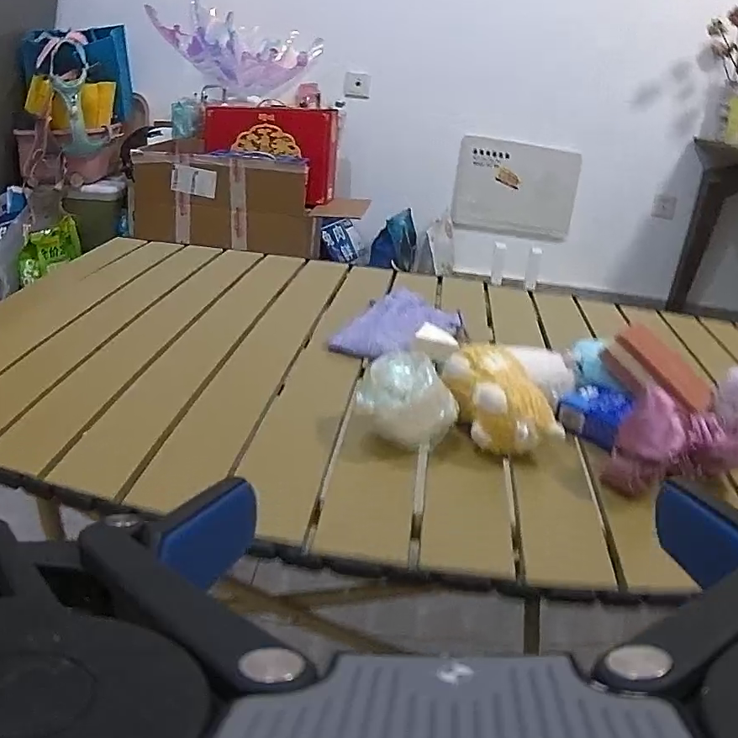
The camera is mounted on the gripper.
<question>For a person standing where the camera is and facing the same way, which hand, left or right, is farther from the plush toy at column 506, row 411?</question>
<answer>left</answer>
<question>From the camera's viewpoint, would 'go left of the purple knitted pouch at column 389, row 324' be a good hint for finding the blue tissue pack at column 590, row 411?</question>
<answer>no</answer>
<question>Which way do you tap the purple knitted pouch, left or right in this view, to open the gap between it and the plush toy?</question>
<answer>left</answer>
